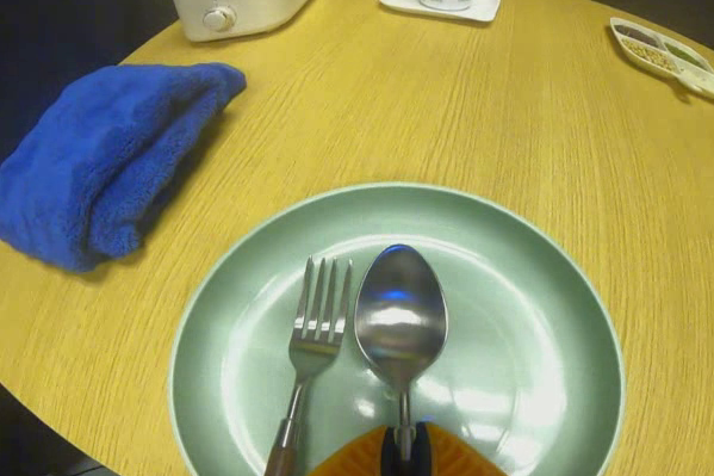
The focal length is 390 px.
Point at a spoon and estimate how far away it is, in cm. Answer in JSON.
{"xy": [397, 311], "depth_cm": 15.6}
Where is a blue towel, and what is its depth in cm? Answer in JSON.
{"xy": [80, 180], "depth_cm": 14.5}
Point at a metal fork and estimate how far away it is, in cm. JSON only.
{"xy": [318, 332], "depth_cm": 16.8}
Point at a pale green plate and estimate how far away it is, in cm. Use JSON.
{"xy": [520, 389], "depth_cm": 16.6}
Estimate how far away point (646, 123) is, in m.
0.276
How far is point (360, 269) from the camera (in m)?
0.184
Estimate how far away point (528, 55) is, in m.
0.304
